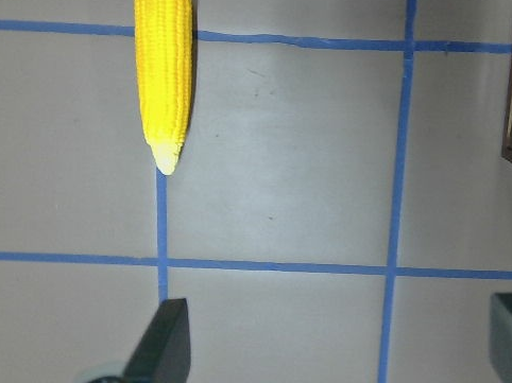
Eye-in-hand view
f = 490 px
- If I want the jaws centered on the corn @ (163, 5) vertically in the wrist view, how far up or down do I go?
1: 13.4 cm down
2: 13.4 cm up
- 2: 13.4 cm up
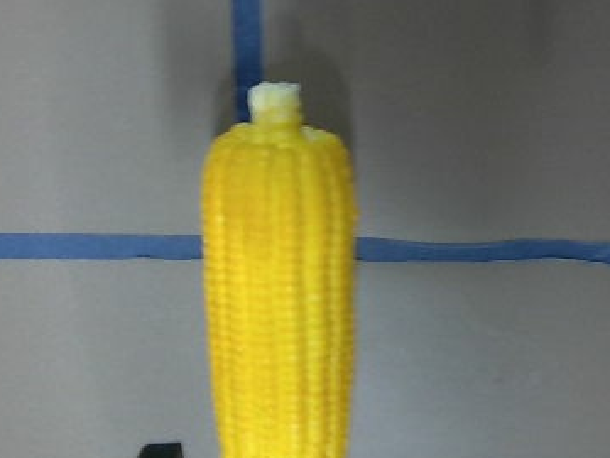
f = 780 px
- If I want the jaws centered on the corn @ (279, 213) vertically in the wrist view, how far up or down do I go?
1: 3.6 cm down
2: 3.6 cm up
- 2: 3.6 cm up
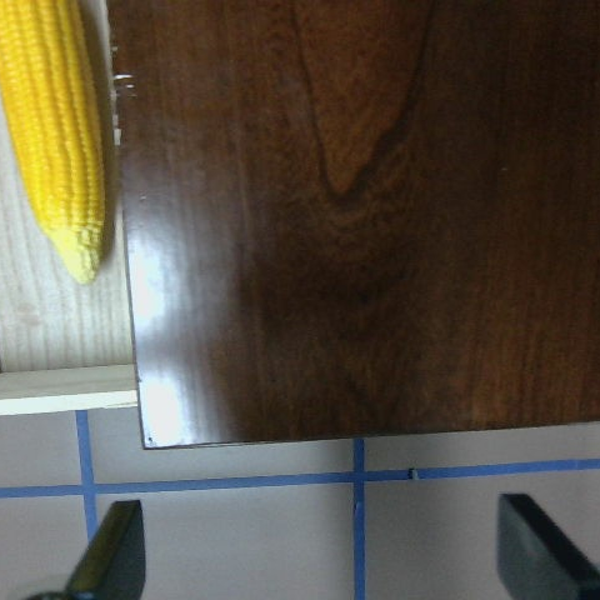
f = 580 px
- If I want the jaws centered on the corn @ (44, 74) vertically in the wrist view, how far up or down do I go?
1: 15.9 cm up
2: 15.9 cm down
- 1: 15.9 cm up
